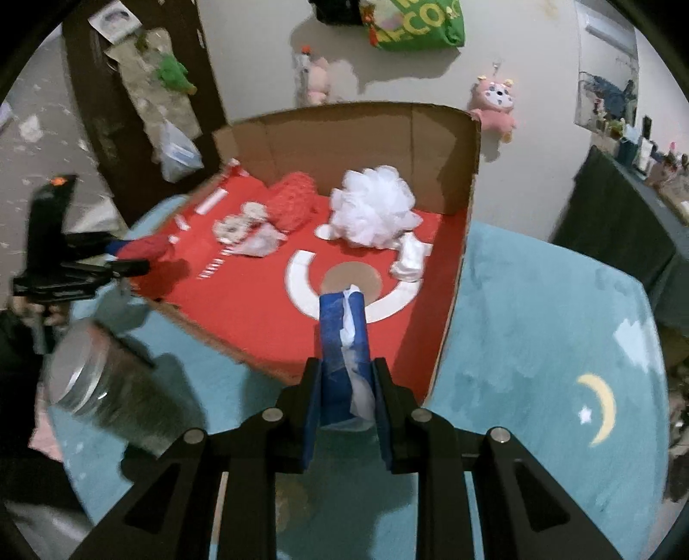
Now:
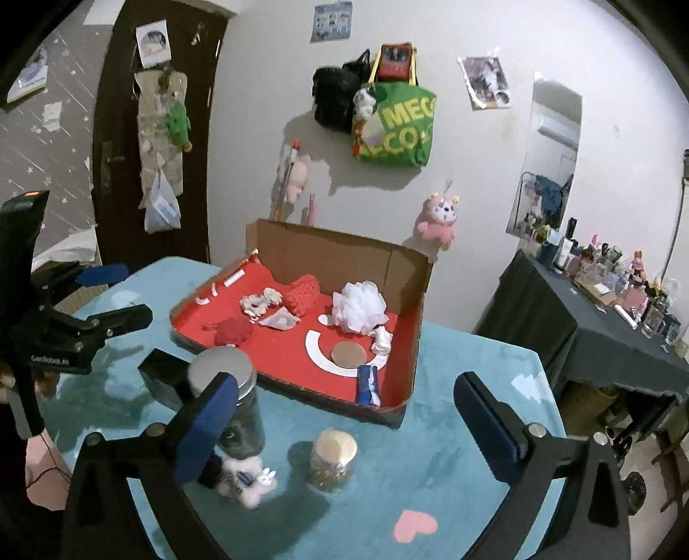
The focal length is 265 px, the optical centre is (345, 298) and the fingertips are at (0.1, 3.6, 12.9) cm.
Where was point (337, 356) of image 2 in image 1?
[330, 288]
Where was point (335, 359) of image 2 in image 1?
[326, 293]
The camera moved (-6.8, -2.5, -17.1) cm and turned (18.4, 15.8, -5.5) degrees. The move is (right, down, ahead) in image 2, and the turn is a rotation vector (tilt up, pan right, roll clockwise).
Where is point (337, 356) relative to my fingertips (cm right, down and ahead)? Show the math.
Match in image 1: (330, 288)
Lens distortion: small
With the camera's turn undone = (330, 288) rotated by (-18.4, -15.8, 5.5) degrees = (248, 372)
Parallax in x = 248 − 337 = -89 px
Pixels from centre = 248 − 345 = -97 px
Depth = (focal length × move right − pixels from centre × move ahead) / parallax = (265 × (-6.8) − (-97) × (-17.1)) / (-89) = (-1802 − 1658.7) / (-89) = -3460.7 / (-89) = 38.9 cm
Right of the camera = (x − centre x) × depth / focal length = (337 − 345) × 38.9 / 265 = -1.2 cm
Down from the camera = (y − centre y) × depth / focal length = (356 − 298) × 38.9 / 265 = 8.5 cm
From the fingertips = (right, down, depth) − fingertips = (-1.2, 8.5, 38.9) − (0.1, 3.6, 12.9) = (-1.3, 4.9, 26.0) cm
Between the fingers? no
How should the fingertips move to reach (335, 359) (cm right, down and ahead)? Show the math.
Match in image 1: (326, 293)
Lens distortion: small
With the camera's turn undone = (326, 293) rotated by (-18.4, -15.8, 5.5) degrees = (242, 378)
Parallax in x = 242 − 335 = -93 px
Pixels from centre = 242 − 345 = -103 px
Depth = (focal length × move right − pixels from centre × move ahead) / parallax = (265 × (-6.8) − (-103) × (-17.1)) / (-93) = (-1802 − 1761.3) / (-93) = -3563.3 / (-93) = 38.3 cm
Right of the camera = (x − centre x) × depth / focal length = (335 − 345) × 38.3 / 265 = -1.4 cm
Down from the camera = (y − centre y) × depth / focal length = (359 − 298) × 38.3 / 265 = 8.8 cm
From the fingertips = (right, down, depth) − fingertips = (-1.4, 8.8, 38.3) − (0.1, 3.6, 12.9) = (-1.5, 5.2, 25.4) cm
Between the fingers? no
